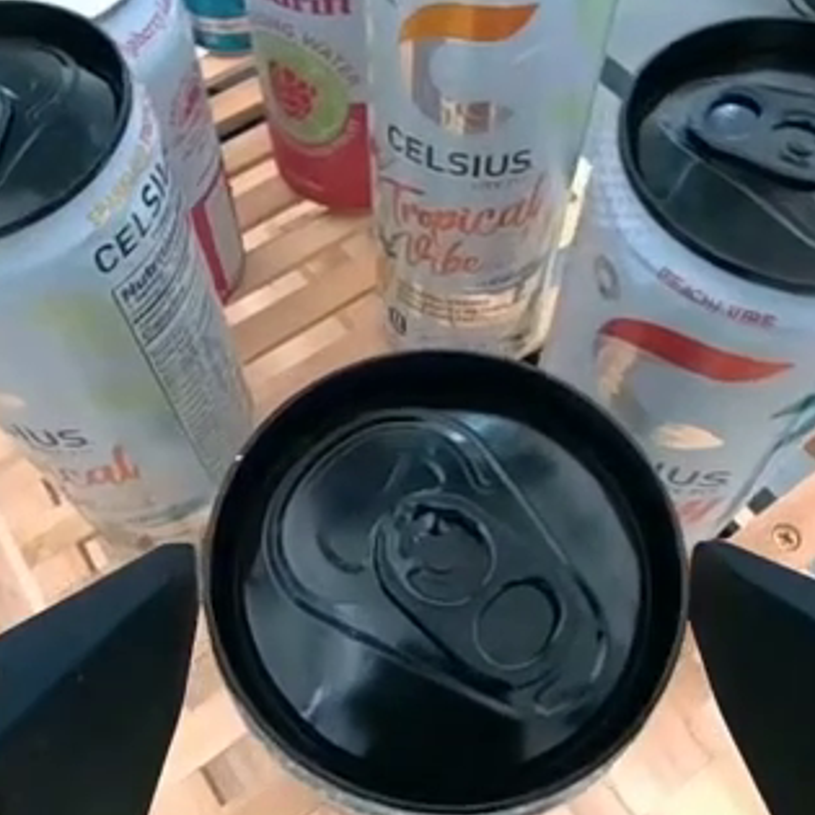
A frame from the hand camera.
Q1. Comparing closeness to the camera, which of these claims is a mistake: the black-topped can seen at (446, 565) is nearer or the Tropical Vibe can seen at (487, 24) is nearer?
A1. The Tropical Vibe can is nearer

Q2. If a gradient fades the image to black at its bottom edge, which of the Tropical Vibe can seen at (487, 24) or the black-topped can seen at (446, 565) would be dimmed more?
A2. The black-topped can

